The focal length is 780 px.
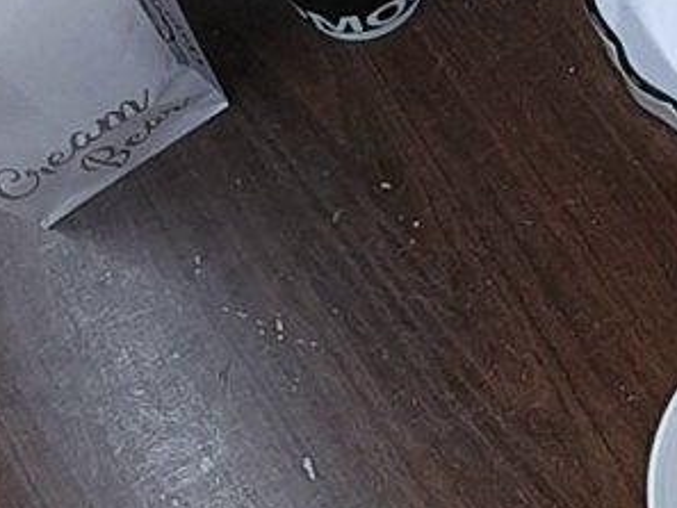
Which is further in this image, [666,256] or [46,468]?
[46,468]

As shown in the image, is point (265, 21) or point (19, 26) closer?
point (19, 26)

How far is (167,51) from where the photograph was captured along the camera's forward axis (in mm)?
294

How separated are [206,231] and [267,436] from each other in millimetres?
95

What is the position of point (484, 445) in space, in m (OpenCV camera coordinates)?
(0.058, 0.078, 0.304)

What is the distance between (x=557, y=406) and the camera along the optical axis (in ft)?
0.987

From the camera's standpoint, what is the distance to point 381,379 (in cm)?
31.8

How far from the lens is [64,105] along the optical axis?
28.5cm

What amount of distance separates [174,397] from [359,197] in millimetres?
121

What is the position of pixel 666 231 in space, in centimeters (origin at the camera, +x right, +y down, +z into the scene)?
(13.7, -0.9, 30.4)

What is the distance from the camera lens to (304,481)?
1.041 feet

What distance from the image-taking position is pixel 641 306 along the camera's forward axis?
0.986 feet

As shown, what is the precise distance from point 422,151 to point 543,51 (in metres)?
0.072

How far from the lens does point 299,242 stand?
337 mm

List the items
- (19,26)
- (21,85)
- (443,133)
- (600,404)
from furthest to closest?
(443,133), (600,404), (21,85), (19,26)

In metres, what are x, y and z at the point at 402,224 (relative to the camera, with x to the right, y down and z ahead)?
(0.027, -0.013, 0.329)

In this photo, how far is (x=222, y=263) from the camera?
0.343 m

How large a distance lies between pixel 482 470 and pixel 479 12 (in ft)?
0.666

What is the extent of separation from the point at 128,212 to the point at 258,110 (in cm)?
7.8

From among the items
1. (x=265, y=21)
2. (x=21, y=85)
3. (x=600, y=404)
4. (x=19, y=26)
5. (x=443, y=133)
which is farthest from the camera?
(x=265, y=21)

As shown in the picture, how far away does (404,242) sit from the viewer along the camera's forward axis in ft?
1.072

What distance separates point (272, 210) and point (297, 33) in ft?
0.285

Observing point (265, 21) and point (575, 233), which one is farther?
point (265, 21)
